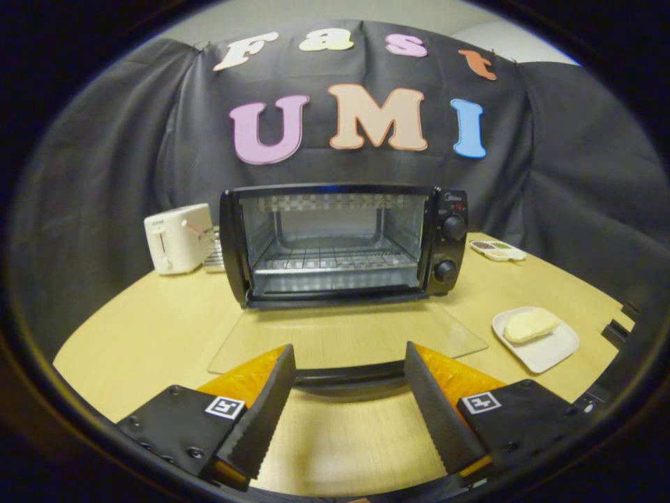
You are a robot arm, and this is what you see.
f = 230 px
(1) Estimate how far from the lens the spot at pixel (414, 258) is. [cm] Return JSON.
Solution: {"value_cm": 33.3}
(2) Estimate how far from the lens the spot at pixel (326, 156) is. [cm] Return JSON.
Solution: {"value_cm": 69.3}
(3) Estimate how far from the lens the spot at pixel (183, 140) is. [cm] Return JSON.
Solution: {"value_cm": 64.0}
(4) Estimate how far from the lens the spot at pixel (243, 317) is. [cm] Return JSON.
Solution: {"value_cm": 30.7}
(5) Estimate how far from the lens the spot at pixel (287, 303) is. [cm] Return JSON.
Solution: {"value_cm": 30.9}
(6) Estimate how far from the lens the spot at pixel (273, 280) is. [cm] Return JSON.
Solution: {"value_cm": 33.7}
